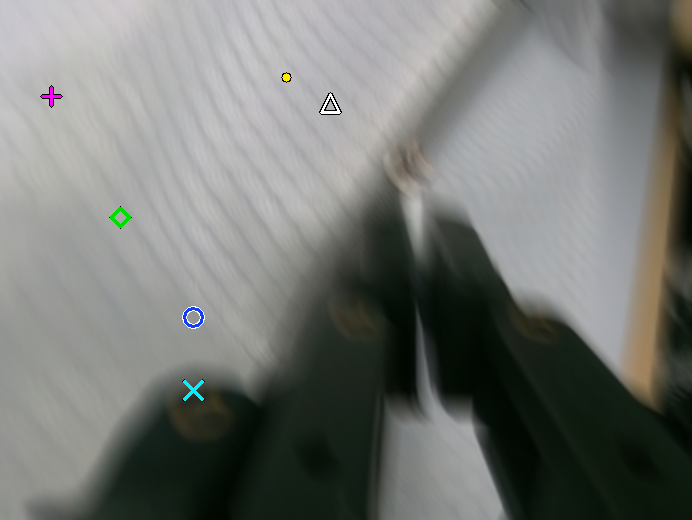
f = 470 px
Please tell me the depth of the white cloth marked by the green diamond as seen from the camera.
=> About 13.1 centimetres
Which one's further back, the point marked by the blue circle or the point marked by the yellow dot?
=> The point marked by the yellow dot
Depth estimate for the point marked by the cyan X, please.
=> About 6.6 centimetres
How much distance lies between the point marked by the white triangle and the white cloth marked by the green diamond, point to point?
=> About 8.0 centimetres
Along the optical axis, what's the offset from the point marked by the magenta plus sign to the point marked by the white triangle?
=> About 2.7 centimetres
